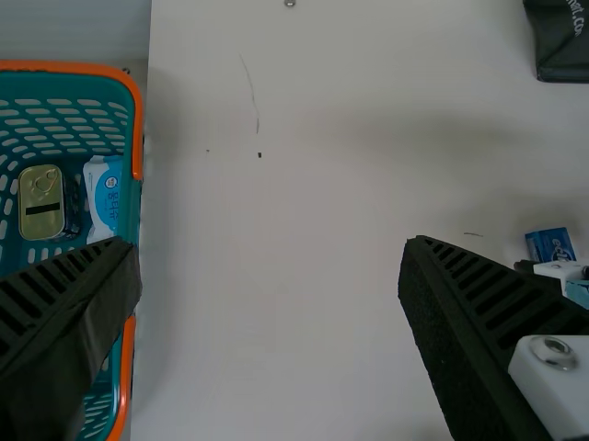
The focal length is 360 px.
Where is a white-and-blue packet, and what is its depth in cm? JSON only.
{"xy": [104, 193], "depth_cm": 47.3}
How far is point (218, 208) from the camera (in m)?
0.393
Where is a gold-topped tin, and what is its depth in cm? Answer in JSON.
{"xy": [41, 197], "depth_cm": 46.9}
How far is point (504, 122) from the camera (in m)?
0.442
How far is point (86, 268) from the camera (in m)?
0.093
